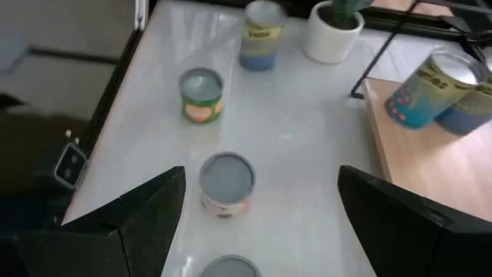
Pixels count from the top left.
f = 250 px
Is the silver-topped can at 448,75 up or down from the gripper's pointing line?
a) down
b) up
b) up

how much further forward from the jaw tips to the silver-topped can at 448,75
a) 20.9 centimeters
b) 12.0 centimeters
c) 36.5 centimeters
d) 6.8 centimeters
a) 20.9 centimeters

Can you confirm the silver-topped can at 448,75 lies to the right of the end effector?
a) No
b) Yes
b) Yes

